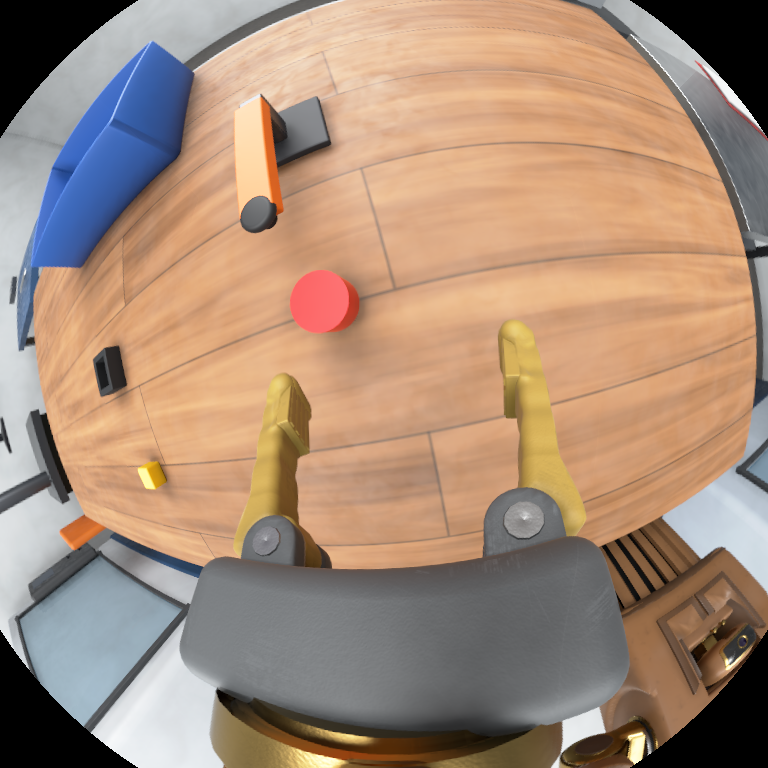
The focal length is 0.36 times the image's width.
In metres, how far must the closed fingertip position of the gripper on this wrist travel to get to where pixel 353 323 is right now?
0.098

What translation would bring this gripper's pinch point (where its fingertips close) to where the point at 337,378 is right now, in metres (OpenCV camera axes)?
(-0.045, 0.003, 0.094)

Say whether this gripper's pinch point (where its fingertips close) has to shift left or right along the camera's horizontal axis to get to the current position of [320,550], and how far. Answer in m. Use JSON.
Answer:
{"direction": "left", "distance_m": 0.026}

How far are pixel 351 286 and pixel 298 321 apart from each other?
46 mm

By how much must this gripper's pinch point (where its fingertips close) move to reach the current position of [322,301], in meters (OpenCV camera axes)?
(-0.048, -0.049, 0.043)

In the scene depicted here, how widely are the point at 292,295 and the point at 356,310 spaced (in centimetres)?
4.9

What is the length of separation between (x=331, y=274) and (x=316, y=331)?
0.041m

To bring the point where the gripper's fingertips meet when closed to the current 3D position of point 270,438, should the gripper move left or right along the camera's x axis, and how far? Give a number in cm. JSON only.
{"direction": "left", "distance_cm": 5.2}

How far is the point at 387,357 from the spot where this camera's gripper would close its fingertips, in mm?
85

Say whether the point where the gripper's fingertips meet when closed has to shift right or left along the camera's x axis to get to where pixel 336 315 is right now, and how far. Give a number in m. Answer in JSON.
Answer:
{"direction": "left", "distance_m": 0.038}

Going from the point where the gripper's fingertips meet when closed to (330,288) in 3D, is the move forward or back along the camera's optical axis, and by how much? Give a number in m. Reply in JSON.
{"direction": "forward", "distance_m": 0.040}

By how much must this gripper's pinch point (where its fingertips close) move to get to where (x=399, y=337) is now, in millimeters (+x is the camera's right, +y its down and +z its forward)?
(6, -29, 79)

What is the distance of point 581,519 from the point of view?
0.046 meters

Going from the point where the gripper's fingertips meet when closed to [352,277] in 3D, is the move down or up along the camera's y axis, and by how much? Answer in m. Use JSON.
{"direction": "up", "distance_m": 0.079}

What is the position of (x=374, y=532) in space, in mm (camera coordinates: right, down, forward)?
(-10, 154, 257)

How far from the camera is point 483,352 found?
20.7 centimetres

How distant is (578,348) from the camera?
19.2 cm

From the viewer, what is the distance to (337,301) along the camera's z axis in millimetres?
177

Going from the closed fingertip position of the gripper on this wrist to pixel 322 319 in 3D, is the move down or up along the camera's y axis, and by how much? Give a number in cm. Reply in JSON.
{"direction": "up", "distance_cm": 3.7}

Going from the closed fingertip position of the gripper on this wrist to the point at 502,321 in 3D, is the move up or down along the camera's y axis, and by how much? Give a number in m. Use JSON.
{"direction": "up", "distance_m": 0.042}
